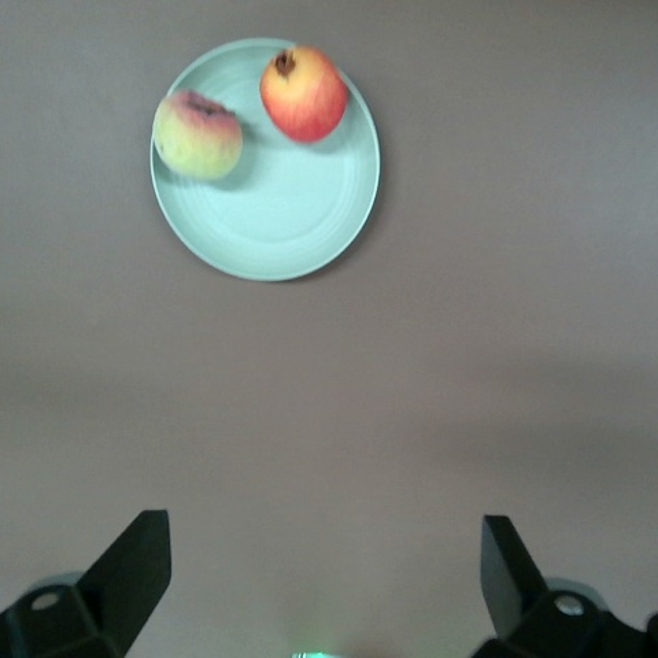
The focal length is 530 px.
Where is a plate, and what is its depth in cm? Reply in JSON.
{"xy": [294, 204], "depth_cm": 54.4}
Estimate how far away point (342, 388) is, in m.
0.59
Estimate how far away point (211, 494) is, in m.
0.62
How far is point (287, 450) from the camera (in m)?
0.60
